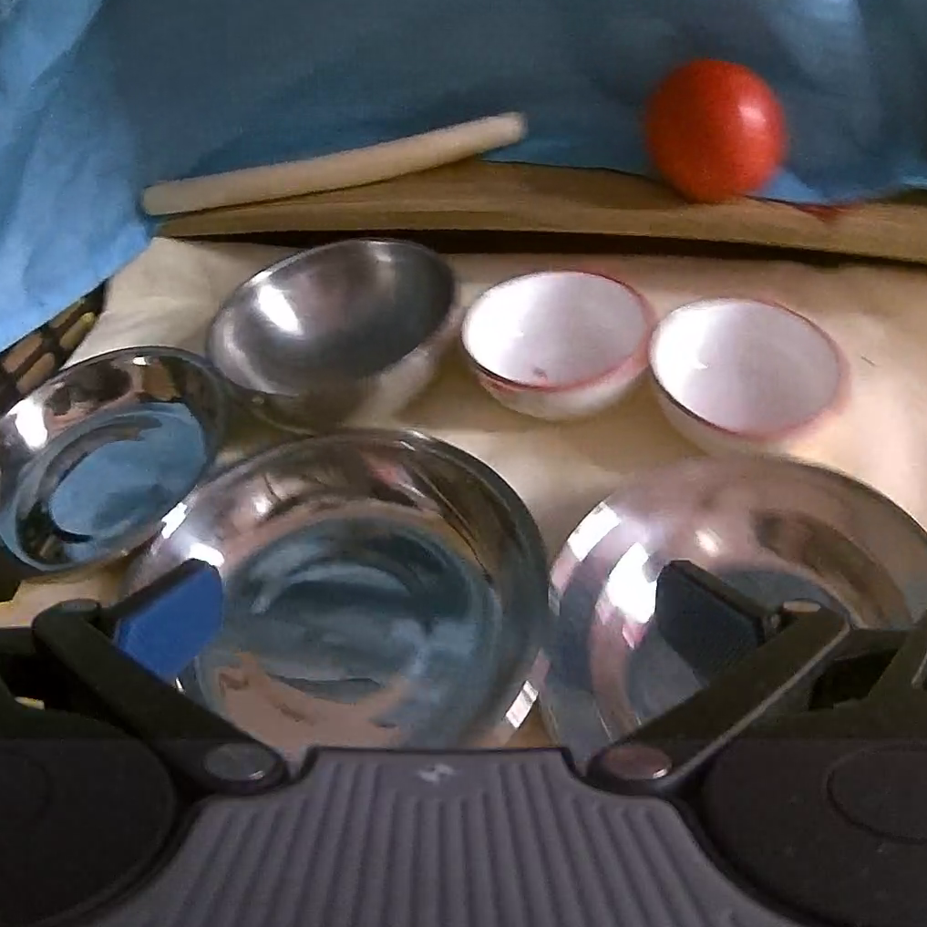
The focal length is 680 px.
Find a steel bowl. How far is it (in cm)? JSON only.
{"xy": [336, 334], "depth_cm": 33.7}
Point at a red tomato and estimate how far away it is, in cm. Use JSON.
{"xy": [711, 120], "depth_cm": 27.1}
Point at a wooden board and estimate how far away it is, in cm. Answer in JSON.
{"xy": [473, 195], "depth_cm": 34.6}
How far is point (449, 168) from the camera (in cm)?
37.1
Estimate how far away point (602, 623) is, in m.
0.215
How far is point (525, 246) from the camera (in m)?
0.379
